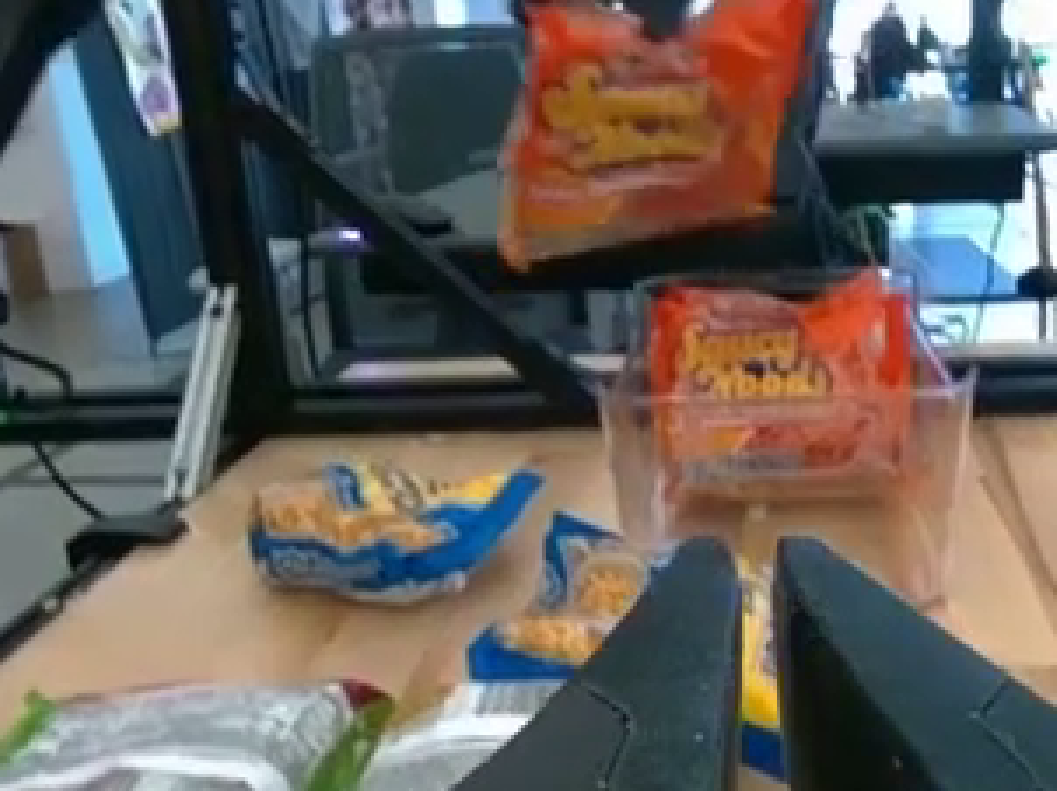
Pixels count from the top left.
[request] How long is the blue-and-yellow noodle packet @ column 372, row 533, measured along its longest visible side (metres)?
[reply] approx. 0.124 m
[request] depth of the orange-red Spicy Chicken noodle packet @ column 785, row 372
(in metres)
[reply] approx. 0.515 m
